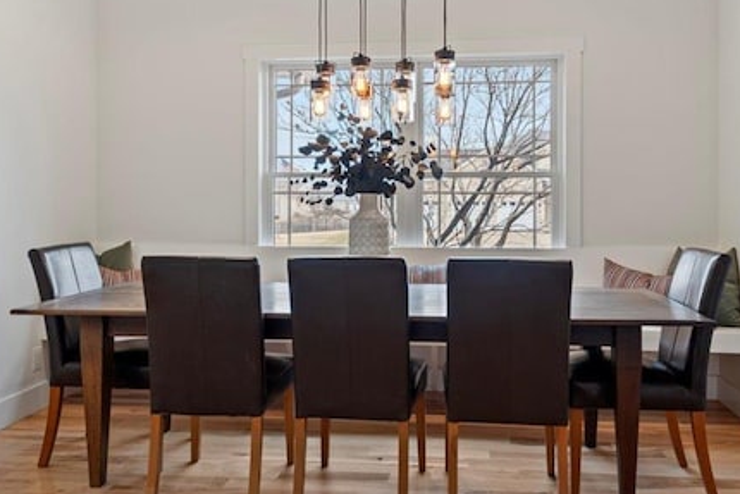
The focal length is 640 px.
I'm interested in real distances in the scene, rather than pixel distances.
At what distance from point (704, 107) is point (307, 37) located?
243cm

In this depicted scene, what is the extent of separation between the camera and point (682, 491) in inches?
99.2

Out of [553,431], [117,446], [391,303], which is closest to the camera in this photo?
[391,303]

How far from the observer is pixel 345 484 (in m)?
2.61

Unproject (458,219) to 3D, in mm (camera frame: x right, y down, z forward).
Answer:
(561, -178, 3988)

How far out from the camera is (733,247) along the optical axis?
11.3 feet

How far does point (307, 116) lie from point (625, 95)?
197 centimetres

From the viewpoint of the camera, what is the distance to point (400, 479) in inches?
88.1

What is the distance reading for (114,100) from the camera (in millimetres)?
4097

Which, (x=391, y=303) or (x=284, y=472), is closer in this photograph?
(x=391, y=303)

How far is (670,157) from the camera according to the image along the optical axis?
12.1 ft

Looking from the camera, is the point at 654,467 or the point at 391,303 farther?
the point at 654,467

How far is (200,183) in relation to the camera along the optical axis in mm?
4066

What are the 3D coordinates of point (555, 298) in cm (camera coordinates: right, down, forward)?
(61, 17, 208)

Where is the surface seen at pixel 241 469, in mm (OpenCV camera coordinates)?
(-543, 939, 2791)

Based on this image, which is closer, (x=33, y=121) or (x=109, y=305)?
(x=109, y=305)

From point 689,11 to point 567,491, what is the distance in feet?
9.49

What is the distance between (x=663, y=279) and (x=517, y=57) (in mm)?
1560

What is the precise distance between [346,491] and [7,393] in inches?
79.0

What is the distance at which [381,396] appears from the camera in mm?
2240

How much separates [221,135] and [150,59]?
0.68m

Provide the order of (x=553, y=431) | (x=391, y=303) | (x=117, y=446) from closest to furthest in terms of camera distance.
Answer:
(x=391, y=303), (x=553, y=431), (x=117, y=446)

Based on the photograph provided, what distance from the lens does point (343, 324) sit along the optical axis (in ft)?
7.21
